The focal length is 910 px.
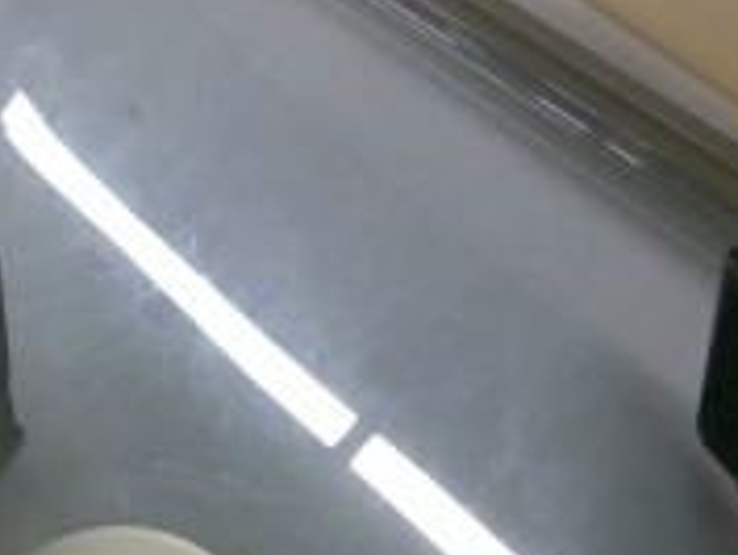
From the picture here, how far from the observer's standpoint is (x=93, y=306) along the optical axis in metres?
0.112

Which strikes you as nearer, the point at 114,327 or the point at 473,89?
the point at 114,327

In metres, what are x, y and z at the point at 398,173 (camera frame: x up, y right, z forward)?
(0.014, 0.004, 0.125)

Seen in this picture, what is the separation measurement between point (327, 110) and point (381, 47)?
14mm

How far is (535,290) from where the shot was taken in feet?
0.388

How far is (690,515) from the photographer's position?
107mm

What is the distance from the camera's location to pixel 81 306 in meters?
0.112

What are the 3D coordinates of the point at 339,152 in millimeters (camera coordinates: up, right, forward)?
(17, -4, 126)

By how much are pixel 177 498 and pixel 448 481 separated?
3.1 centimetres

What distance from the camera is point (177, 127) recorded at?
0.413ft

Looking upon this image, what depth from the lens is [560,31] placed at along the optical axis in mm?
138

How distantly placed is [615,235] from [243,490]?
0.059 metres

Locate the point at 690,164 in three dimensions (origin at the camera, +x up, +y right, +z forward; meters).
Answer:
(0.016, 0.043, 0.128)

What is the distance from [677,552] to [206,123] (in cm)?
8.0

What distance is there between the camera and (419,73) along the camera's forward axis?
0.134 m

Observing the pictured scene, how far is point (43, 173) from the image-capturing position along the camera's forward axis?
0.121 metres

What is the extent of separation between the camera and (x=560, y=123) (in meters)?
0.131

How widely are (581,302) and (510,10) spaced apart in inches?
1.91

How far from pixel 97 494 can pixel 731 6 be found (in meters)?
0.100

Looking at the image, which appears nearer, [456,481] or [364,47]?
[456,481]

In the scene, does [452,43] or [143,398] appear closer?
[143,398]
